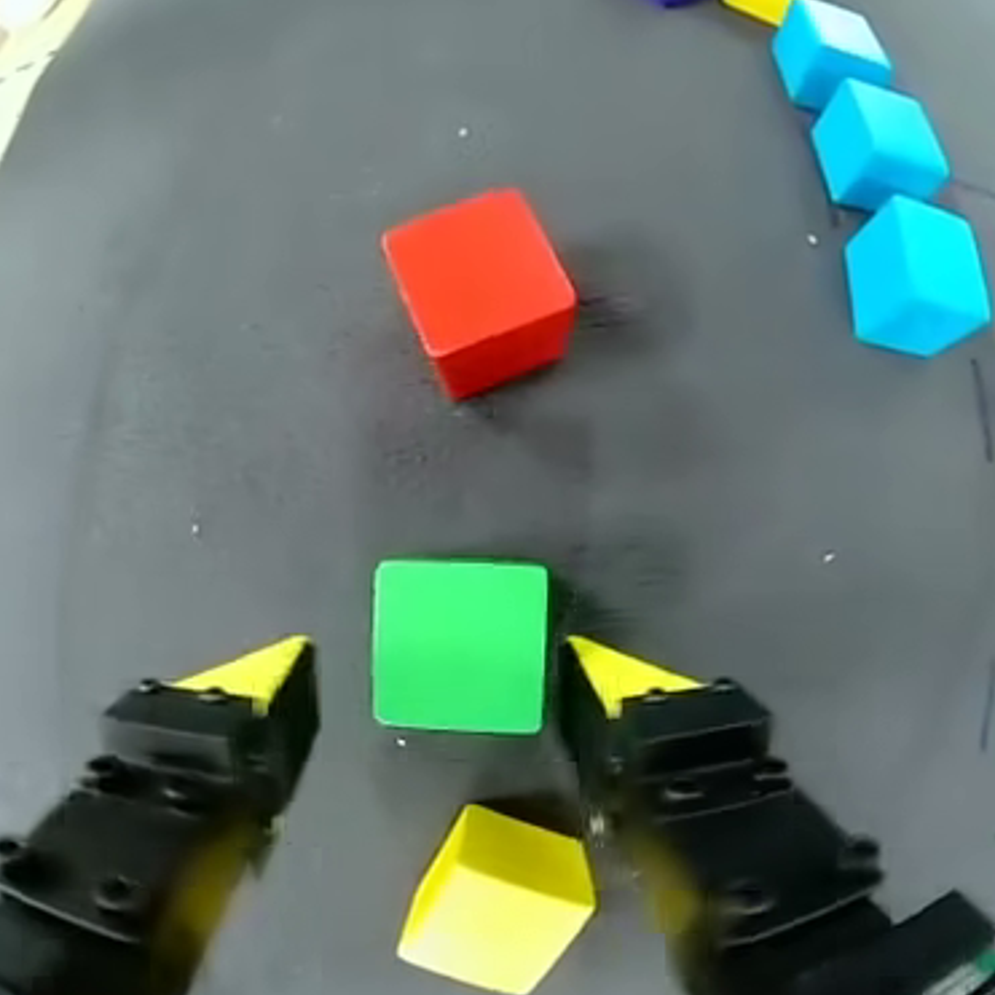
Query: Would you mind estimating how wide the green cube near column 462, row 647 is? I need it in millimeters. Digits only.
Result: 30
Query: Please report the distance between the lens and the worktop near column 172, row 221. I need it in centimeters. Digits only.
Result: 15.1
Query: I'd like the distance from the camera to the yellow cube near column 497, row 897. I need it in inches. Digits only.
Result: 3.1
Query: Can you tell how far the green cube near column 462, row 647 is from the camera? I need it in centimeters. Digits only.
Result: 9.0
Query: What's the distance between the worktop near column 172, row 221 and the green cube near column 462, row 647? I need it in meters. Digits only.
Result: 0.149
